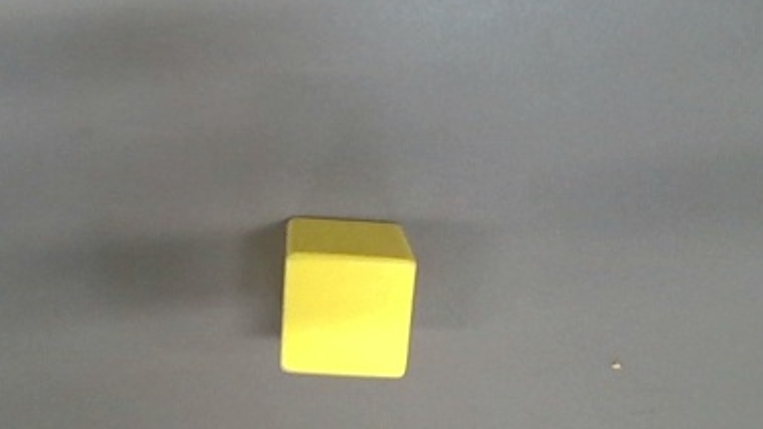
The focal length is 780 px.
1. Please work out how wide the yellow block at (x=349, y=299) is.
A: 77 millimetres
B: 52 millimetres
C: 35 millimetres
D: 23 millimetres
B
